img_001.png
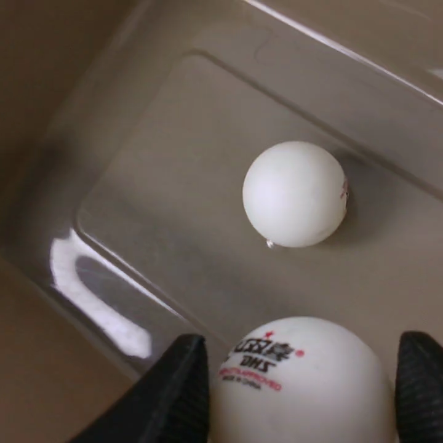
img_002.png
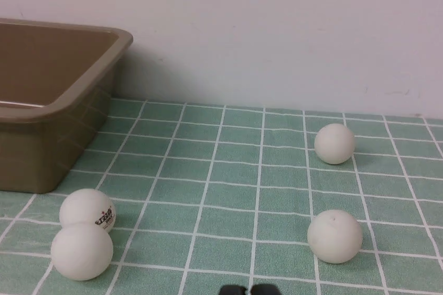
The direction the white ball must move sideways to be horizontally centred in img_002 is left.
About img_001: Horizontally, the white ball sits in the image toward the right.
